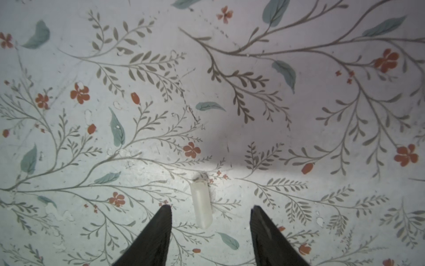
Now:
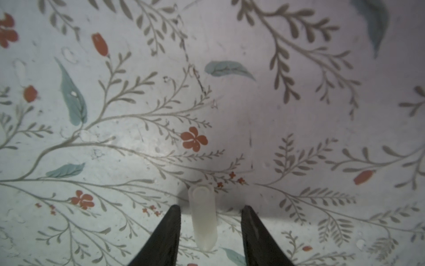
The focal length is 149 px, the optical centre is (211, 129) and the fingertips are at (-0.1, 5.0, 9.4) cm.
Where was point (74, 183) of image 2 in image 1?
[112, 187]
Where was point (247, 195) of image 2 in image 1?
[230, 187]
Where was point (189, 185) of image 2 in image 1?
[190, 182]
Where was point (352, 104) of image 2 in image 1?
[287, 120]
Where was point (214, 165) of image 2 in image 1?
[206, 167]
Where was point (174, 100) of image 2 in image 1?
[178, 126]
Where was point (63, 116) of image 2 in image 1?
[110, 141]
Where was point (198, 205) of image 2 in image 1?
[197, 197]
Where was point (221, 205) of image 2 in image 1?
[213, 196]
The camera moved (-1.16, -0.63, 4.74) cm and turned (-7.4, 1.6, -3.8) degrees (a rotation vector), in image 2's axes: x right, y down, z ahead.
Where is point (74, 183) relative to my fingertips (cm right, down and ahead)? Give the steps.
Match in image 1: (112, 187)
Lens distortion: small
With the camera's turn undone = (112, 187) rotated by (7.4, -1.6, 3.8) degrees = (107, 160)
Disparity in x = 107 − 74 = 33 px
Pixels from centre = 107 − 211 = -104 px
Depth = (focal length × move right − pixels from centre × move ahead) / disparity = (149 × (-1.16) − (-104) × 4.74) / 33 = (-172.84 − (-492.96)) / 33 = 320.12 / 33 = 9.7 cm
Right of the camera = (x − centre x) × depth / focal length = (74 − 211) × 9.7 / 149 = -8.9 cm
Down from the camera = (y − centre y) × depth / focal length = (183 − 129) × 9.7 / 149 = 3.5 cm
Offset = (right, down, depth) − fingertips = (-8.9, 3.5, 9.7) − (-0.1, 5.0, 9.4) = (-8.8, -1.5, 0.3) cm
Would closing now pinch that exact spot? no
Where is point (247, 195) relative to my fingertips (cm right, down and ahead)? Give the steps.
Match in image 1: (230, 187)
Lens distortion: small
With the camera's turn undone = (230, 187) rotated by (7.4, -1.6, 3.8) degrees = (222, 167)
Disparity in y = 167 − 195 = -28 px
Pixels from centre = 167 − 129 = 38 px
Depth = (focal length × move down − pixels from centre × move ahead) / disparity = (149 × (-0.63) − 38 × 4.74) / (-28) = (-93.87 − 180.12) / (-28) = -273.99 / (-28) = 9.8 cm
Right of the camera ≈ 2.4 cm
Down from the camera ≈ 4.1 cm
Offset = (right, down, depth) − fingertips = (2.4, 4.1, 9.8) − (-0.1, 5.0, 9.4) = (2.5, -0.9, 0.4) cm
Would closing now pinch that exact spot? maybe
